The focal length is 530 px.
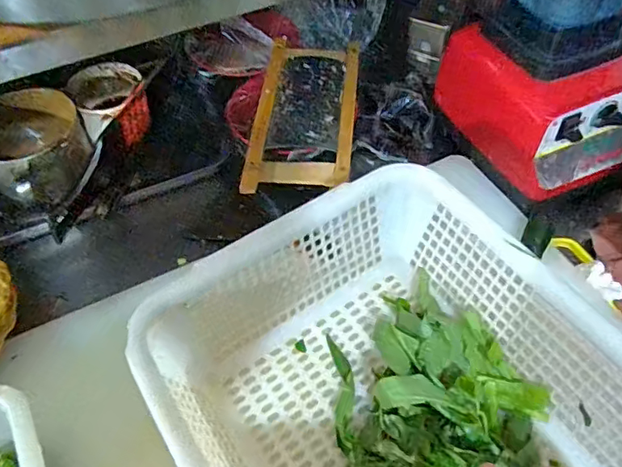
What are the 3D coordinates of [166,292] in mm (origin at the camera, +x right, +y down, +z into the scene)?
(-123, 50, 450)

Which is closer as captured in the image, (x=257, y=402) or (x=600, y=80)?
(x=257, y=402)

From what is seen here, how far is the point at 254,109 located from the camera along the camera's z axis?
0.689 m

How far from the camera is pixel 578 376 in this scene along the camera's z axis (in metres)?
0.458

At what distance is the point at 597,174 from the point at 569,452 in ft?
1.070

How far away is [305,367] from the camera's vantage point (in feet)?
1.755

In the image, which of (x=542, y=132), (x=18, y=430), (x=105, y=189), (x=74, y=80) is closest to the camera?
(x=18, y=430)

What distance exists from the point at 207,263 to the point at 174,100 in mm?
358

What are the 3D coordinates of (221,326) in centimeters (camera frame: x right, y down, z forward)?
(-8.6, 8.9, 50.5)

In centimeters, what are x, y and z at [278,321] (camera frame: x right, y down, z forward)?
(-3.4, 9.2, 55.3)

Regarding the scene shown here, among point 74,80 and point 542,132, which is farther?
point 74,80

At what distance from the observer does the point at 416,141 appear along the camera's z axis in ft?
2.460

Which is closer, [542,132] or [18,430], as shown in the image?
[18,430]

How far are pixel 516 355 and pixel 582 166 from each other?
26.1 centimetres

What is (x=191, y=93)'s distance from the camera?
753 mm

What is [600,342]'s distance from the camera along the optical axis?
0.436 meters

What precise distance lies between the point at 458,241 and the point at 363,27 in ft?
1.357

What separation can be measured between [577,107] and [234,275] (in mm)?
422

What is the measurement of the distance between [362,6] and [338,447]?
60.0cm

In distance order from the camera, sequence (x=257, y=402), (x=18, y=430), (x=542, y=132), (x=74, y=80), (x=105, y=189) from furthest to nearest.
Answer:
(x=74, y=80) → (x=105, y=189) → (x=542, y=132) → (x=257, y=402) → (x=18, y=430)

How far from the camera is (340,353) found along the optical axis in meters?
0.537

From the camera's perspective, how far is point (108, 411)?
53.4 centimetres

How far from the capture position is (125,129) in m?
0.685
